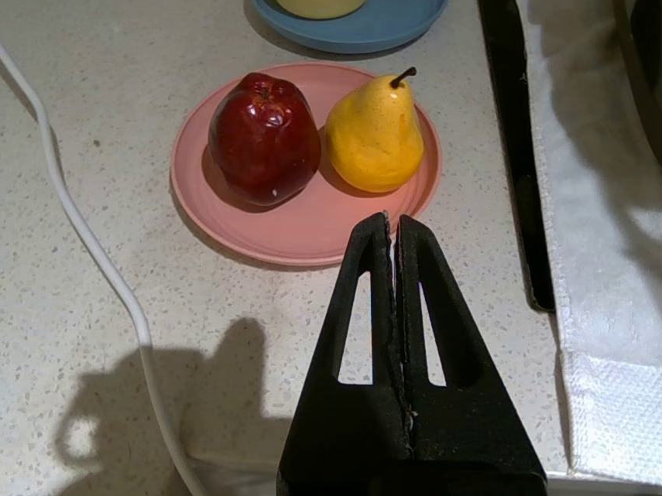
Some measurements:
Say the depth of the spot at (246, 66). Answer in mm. 464
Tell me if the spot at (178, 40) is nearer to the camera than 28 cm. No.
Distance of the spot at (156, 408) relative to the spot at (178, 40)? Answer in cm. 35.0
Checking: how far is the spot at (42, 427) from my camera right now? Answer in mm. 295
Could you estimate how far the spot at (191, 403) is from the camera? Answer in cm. 30.2
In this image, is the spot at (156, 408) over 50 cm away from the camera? No.
